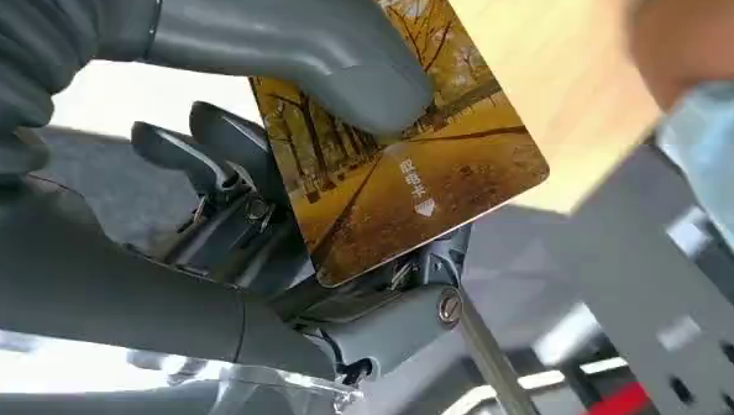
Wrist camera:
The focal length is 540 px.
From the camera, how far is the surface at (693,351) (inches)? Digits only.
33.1

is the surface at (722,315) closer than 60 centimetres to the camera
No.

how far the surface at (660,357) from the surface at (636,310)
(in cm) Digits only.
8.9

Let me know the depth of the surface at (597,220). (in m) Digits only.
1.023

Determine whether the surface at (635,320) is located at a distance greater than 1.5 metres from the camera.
No.

